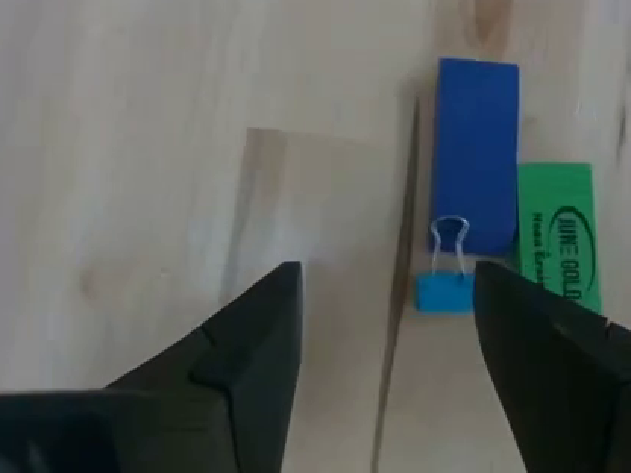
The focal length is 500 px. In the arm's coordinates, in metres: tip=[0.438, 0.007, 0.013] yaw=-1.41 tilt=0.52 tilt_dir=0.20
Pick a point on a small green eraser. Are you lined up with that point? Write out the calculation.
Small green eraser: at (555, 259)
Going straight down, the gripper lands at: (394, 279)
Gap right in the image ≈ 0.039 m
Gap up in the image ≈ 0.005 m
Image right, in the arm's axes = (cos(yaw), sin(yaw)) = (cos(-1.41), sin(-1.41)) = (0.160, -0.987)
Image up, in the arm's axes = (-sin(yaw), cos(yaw)) = (0.987, 0.160)
Move = gap right * image right + gap up * image up = 0.039 * (0.160, -0.987) + 0.005 * (0.987, 0.160) = (0.011, -0.038) m
New position = tip + move = (0.438, 0.007) + (0.011, -0.038) = (0.449, -0.031) m
Distance to move = sqrt(0.011^2 + (-0.038)^2) = 0.040 m
Lined up (within 0.02 m)? 0.040 >= 0.02, so no
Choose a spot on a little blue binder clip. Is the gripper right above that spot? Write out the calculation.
Little blue binder clip: at (443, 288)
Going straight down, the gripper lands at: (394, 279)
Gap right in the image ≈ 0.012 m
Gap up in the image ≈ -0.003 m
Image right, in the arm's axes = (cos(yaw), sin(yaw)) = (cos(-1.41), sin(-1.41)) = (0.160, -0.987)
Image up, in the arm's axes = (-sin(yaw), cos(yaw)) = (0.987, 0.160)
Move = gap right * image right + gap up * image up = 0.012 * (0.160, -0.987) + (-0.003) * (0.987, 0.160) = (-0.001, -0.012) m
New position = tip + move = (0.438, 0.007) + (-0.001, -0.012) = (0.437, -0.005) m
Distance to move = sqrt((-0.001)^2 + (-0.012)^2) = 0.012 m
Lined up (within 0.02 m)? 0.012 < 0.02, so yes
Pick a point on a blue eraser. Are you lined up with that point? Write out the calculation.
Blue eraser: at (478, 91)
Going straight down, the gripper lands at: (394, 279)
Gap right in the image ≈ 0.022 m
Gap up in the image ≈ 0.047 m
Image right, in the arm's axes = (cos(yaw), sin(yaw)) = (cos(-1.41), sin(-1.41)) = (0.160, -0.987)
Image up, in the arm's axes = (-sin(yaw), cos(yaw)) = (0.987, 0.160)
Move = gap right * image right + gap up * image up = 0.022 * (0.160, -0.987) + 0.047 * (0.987, 0.160) = (0.050, -0.014) m
New position = tip + move = (0.438, 0.007) + (0.050, -0.014) = (0.488, -0.007) m
Distance to move = sqrt(0.050^2 + (-0.014)^2) = 0.052 m
Lined up (within 0.02 m)? 0.052 >= 0.02, so no
